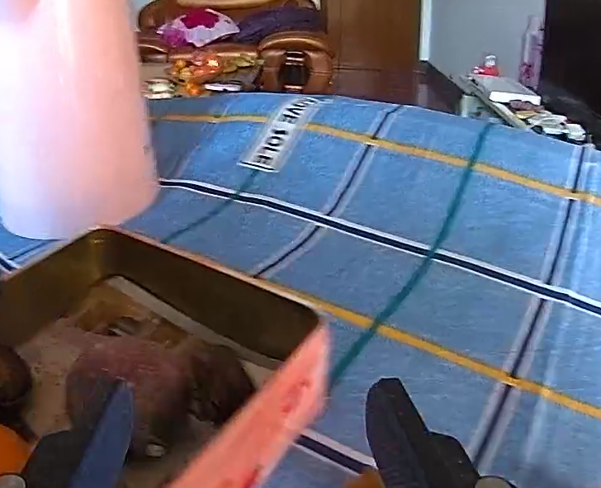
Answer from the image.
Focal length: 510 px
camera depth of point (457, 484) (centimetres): 8
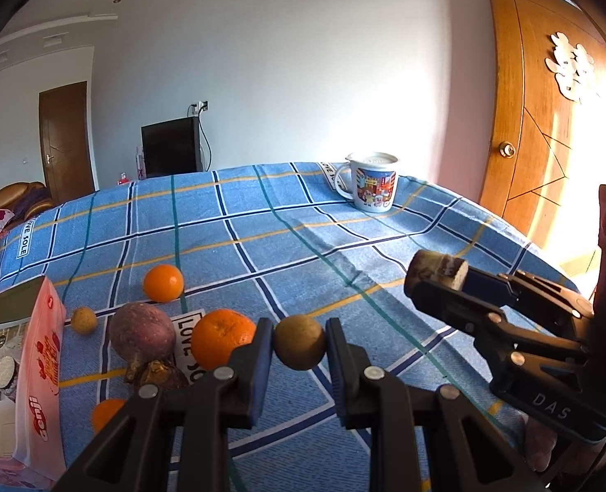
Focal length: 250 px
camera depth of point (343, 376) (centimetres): 8
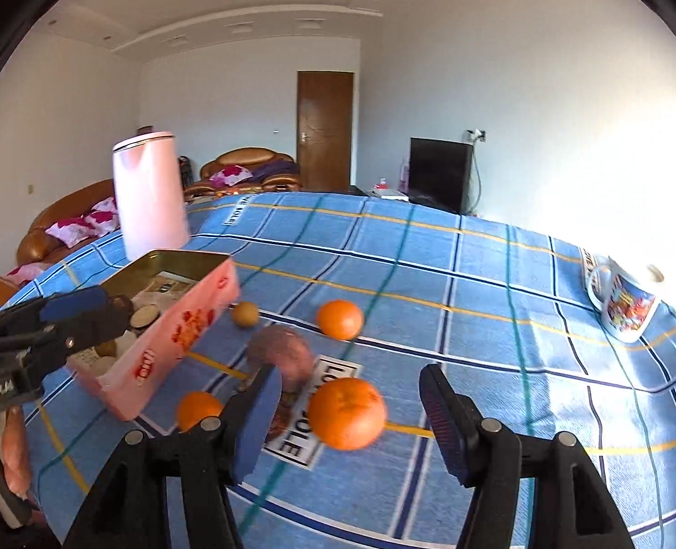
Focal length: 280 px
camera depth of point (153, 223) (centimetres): 39
